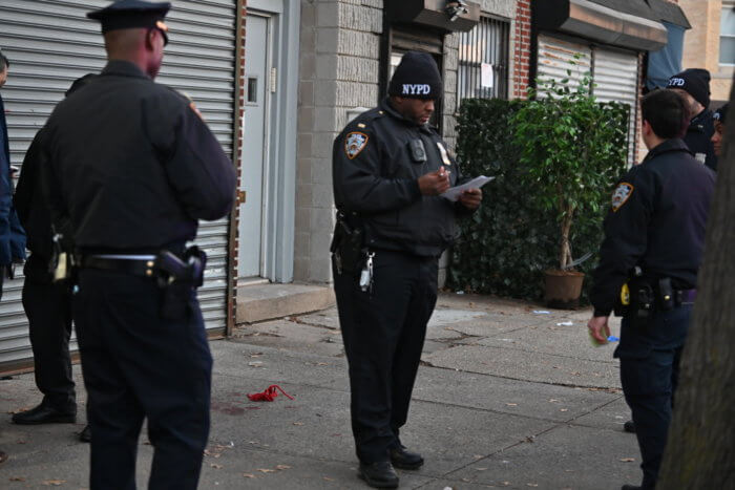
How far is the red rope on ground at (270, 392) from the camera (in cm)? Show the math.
Edge pixels: (248, 399), (291, 395)
Actual size ≈ 25.9 cm
Size in the image = √((291 - 248)² + (399 - 395)²) = 43 px
Focal length ≈ 1190 px
Depth = focal length × actual size / size in the image = 1190 × 25.9 / 43 = 716.8 cm
